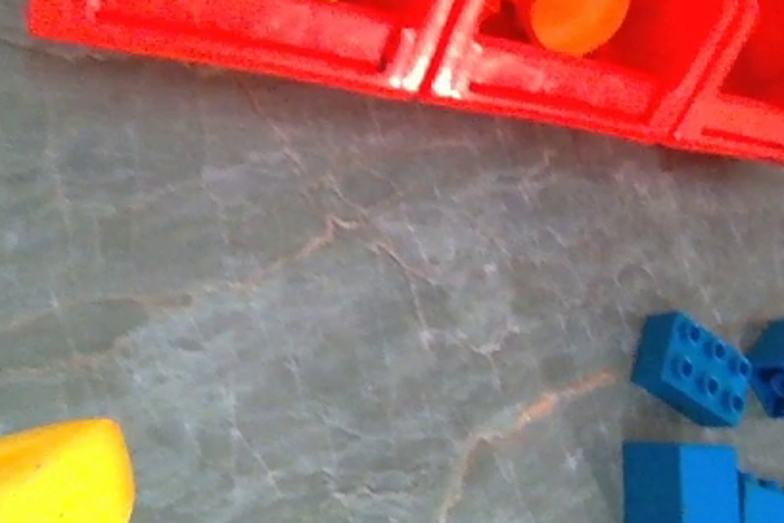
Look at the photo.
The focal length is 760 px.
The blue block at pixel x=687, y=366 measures 0.035 m across.
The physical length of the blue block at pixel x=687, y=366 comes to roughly 0.053 m.
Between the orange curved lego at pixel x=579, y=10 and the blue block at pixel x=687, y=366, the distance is 0.155 m.
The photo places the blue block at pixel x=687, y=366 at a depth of 0.313 m.
